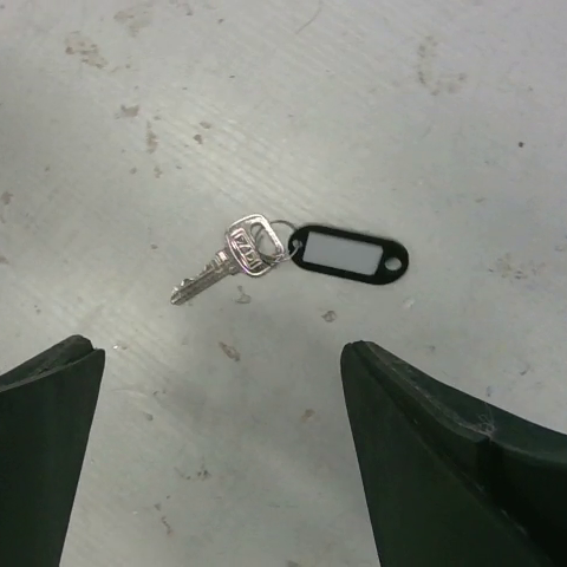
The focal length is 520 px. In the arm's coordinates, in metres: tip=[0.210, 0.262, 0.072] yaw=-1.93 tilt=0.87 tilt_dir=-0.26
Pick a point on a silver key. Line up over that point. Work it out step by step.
Silver key: at (238, 259)
Where the gripper would land: (240, 324)
Offset right in the picture ≈ -0.001 m
Offset up in the picture ≈ 0.028 m
Picture right, in the arm's axes = (cos(yaw), sin(yaw)) = (cos(-1.93), sin(-1.93)) = (-0.352, -0.936)
Picture up, in the arm's axes = (-sin(yaw), cos(yaw)) = (0.936, -0.352)
Move = offset right × picture right + offset up × picture up = -0.001 × (-0.352, -0.936) + 0.028 × (0.936, -0.352) = (0.027, -0.009) m
Goal = tip + move = (0.210, 0.262) + (0.027, -0.009) = (0.237, 0.253) m
Distance to move = √(0.027² + (-0.009)²) = 0.028 m
Lined up before the move (within 0.02 m)? 0.028 ≥ 0.02, so no
